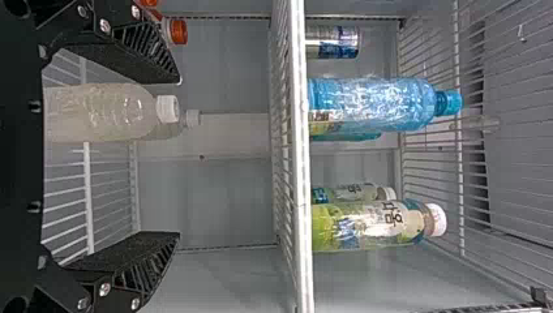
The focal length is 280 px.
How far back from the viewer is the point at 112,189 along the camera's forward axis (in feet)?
1.691

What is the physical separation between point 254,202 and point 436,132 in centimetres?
37.3

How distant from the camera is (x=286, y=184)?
0.416m

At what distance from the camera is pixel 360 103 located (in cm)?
31.1

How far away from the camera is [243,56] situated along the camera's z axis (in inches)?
23.31

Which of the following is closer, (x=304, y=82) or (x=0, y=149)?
(x=0, y=149)

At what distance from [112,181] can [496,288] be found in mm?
619

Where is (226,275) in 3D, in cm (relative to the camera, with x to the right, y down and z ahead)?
(-8.6, 18.9, 44.2)

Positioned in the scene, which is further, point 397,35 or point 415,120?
point 397,35

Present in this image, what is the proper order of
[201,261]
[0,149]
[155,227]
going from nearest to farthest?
[0,149] → [201,261] → [155,227]

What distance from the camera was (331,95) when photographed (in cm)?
30.7

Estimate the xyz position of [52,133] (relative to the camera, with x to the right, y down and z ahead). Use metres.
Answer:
(-0.232, -0.022, 0.285)

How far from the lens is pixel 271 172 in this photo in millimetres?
595

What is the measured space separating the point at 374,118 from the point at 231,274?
32.3 cm

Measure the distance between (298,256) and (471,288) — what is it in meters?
0.273

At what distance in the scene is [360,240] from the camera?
31.9 centimetres

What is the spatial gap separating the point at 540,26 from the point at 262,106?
500 millimetres

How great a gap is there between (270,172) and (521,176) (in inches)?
19.52

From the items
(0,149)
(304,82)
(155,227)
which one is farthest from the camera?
(155,227)

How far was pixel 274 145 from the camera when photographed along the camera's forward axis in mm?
581

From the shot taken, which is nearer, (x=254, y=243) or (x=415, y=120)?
(x=415, y=120)

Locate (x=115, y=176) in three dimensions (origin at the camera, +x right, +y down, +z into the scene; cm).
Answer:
(-30.7, 4.0, 52.2)

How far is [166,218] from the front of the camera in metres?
0.585
